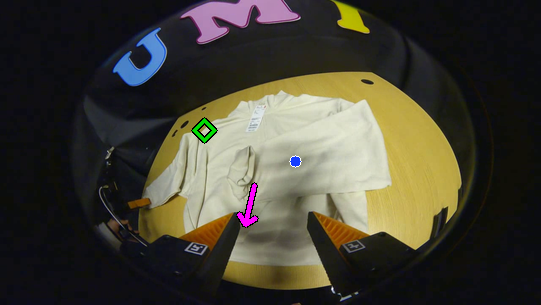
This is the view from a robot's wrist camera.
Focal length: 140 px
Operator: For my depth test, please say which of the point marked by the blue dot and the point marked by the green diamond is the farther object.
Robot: The point marked by the green diamond.
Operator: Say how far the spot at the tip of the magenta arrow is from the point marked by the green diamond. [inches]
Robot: 14.6 inches.
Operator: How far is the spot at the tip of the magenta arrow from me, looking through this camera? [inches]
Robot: 7.8 inches.
